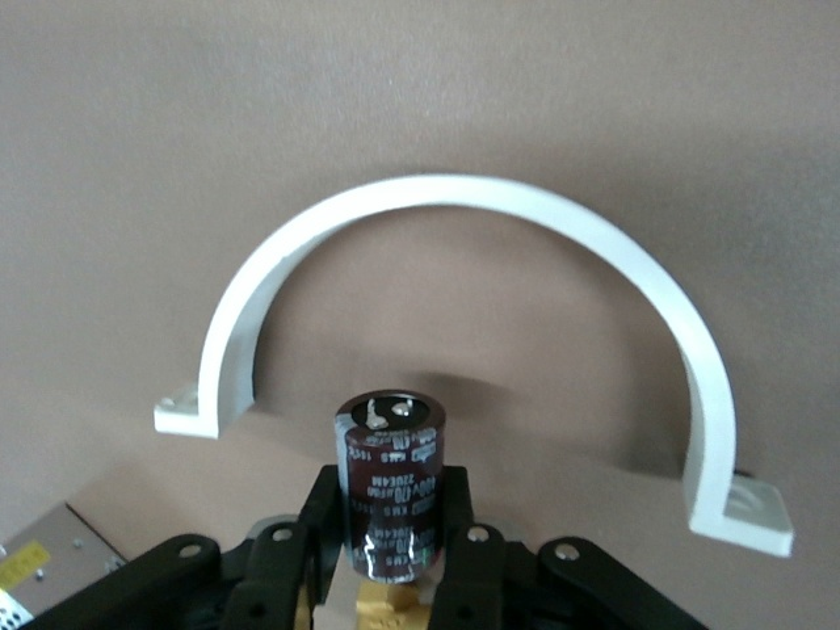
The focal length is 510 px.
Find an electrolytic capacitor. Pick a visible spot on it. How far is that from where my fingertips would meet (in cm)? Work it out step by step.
Where the fingertips would meet: pixel (392, 512), depth ≈ 16.4 cm
Electrolytic capacitor: pixel (390, 482), depth ≈ 13.0 cm
Forward = object depth - fingertip depth = 13.0 - 16.4 = -3.4 cm
Right of the fingertips ≈ 0.2 cm
Down from the fingertips ≈ -2.1 cm
Total distance = √(forward² + right² + down²) = √((-3.4)² + 0.2² + (-2.1)²) = 4.0 cm
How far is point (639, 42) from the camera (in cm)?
13.0
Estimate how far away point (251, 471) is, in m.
0.203
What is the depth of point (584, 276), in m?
0.150
